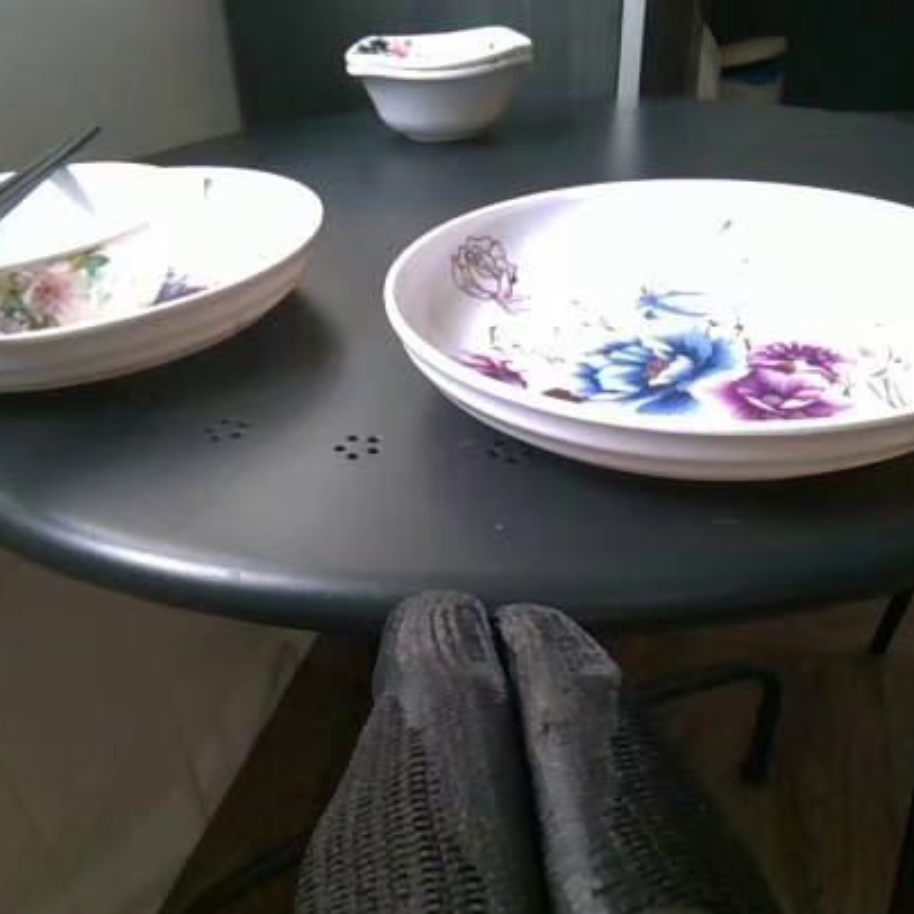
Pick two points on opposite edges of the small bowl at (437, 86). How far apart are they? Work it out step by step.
Actual size ≈ 11.2 cm
Edge pixels: (368, 92), (517, 80)
Apparent size = √((517 - 368)² + (92 - 80)²) = 149 px
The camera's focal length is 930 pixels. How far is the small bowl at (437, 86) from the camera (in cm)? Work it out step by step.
Depth = focal length × actual size / apparent size = 930 × 11.2 / 149 = 69.9 cm
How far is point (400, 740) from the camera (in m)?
0.070
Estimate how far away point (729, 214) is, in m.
0.374
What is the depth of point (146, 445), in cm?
32.2
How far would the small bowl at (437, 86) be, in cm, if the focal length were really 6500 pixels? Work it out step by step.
Depth = focal length × actual size / apparent size = 6500 × 11.2 / 149 = 488.6 cm
